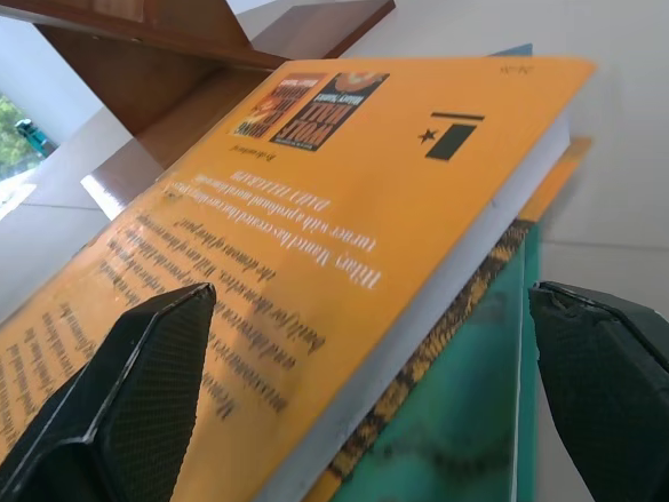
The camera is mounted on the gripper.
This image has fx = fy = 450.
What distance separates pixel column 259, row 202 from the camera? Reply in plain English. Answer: The camera is separated from pixel column 259, row 202 by 0.162 meters.
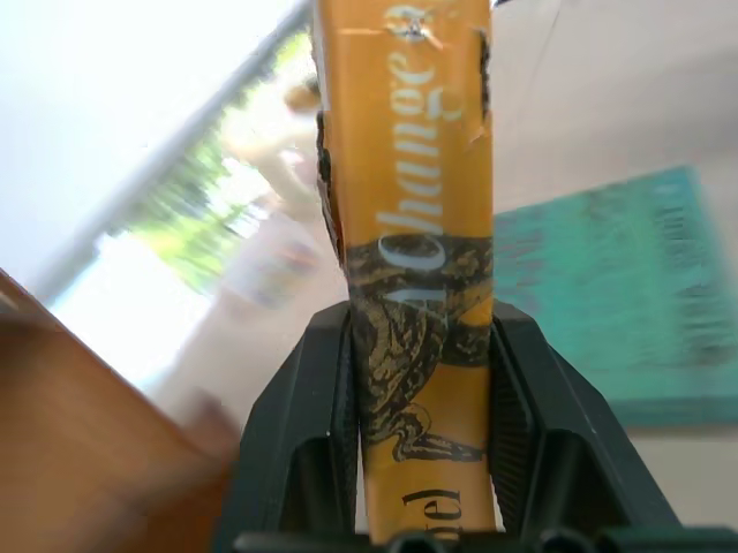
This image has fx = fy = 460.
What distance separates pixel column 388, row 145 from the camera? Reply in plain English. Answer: The camera is separated from pixel column 388, row 145 by 0.063 meters.
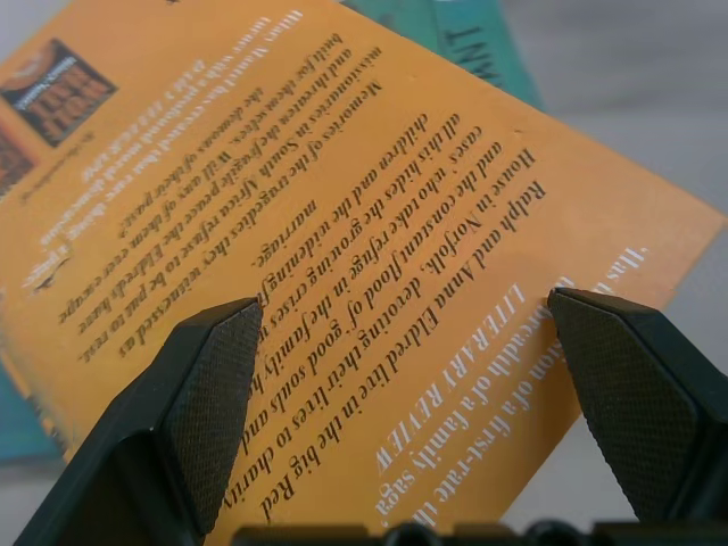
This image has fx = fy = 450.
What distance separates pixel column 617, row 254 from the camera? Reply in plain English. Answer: The camera is separated from pixel column 617, row 254 by 0.107 meters.
